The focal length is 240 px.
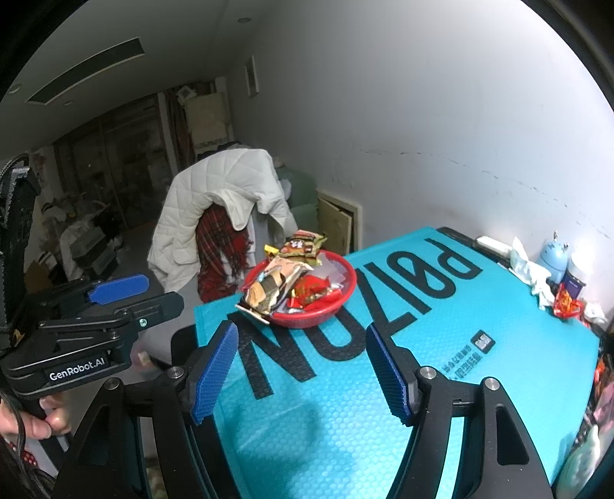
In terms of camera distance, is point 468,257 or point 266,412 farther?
point 468,257

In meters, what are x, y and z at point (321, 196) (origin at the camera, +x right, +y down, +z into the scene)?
(0.105, -0.361, 1.259)

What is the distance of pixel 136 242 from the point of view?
263.9 centimetres

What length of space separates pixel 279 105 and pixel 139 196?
2757mm

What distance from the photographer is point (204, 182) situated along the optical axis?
2.573 ft

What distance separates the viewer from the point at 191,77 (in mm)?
2118

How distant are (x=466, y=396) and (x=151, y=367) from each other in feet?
3.734

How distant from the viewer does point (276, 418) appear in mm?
236

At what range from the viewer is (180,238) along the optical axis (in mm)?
824

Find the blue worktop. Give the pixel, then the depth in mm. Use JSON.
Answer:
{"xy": [383, 414], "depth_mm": 223}

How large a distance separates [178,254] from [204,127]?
2.397 meters

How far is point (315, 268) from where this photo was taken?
0.357 meters

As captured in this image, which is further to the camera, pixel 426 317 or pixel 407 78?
pixel 407 78

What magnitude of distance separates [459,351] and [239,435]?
0.315 metres

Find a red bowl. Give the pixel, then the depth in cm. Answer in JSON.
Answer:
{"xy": [307, 303], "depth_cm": 31.6}

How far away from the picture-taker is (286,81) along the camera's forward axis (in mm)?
1150

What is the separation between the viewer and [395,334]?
32.0cm

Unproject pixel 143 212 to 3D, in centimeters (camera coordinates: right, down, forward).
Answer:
(-243.9, -77.4, 299.7)

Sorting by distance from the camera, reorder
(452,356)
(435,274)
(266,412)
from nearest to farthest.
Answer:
(266,412) → (452,356) → (435,274)
